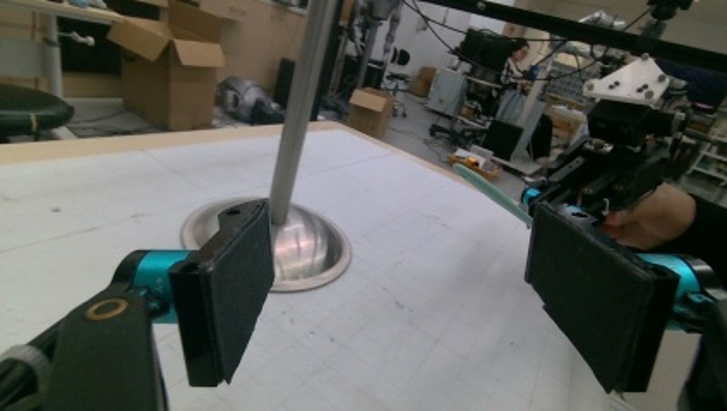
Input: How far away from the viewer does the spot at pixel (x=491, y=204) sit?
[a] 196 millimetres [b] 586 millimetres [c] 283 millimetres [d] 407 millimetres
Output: [b] 586 millimetres
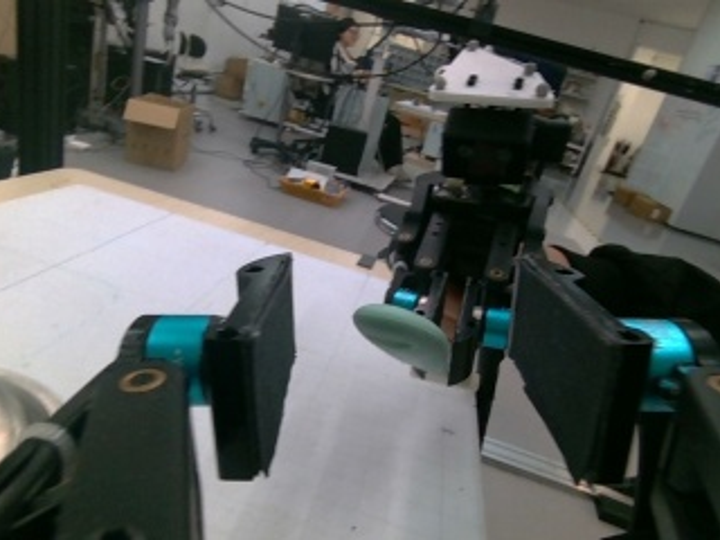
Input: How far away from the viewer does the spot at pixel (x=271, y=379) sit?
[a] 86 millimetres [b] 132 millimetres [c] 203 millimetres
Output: [a] 86 millimetres
